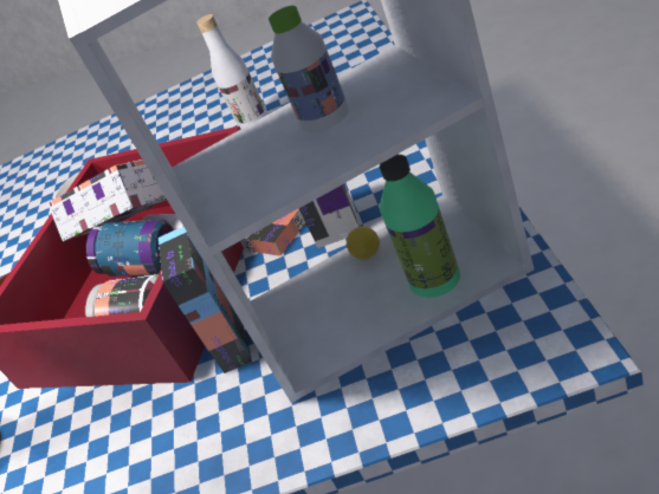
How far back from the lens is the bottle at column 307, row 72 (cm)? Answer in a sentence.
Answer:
Its depth is about 72.0cm.
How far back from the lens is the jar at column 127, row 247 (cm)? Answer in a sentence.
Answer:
Its depth is about 98.9cm.
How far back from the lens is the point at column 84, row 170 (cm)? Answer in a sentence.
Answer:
Its depth is about 118.6cm.
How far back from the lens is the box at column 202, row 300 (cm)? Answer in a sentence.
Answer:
Its depth is about 81.5cm.
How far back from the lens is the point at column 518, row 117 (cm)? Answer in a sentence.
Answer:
Its depth is about 230.4cm.
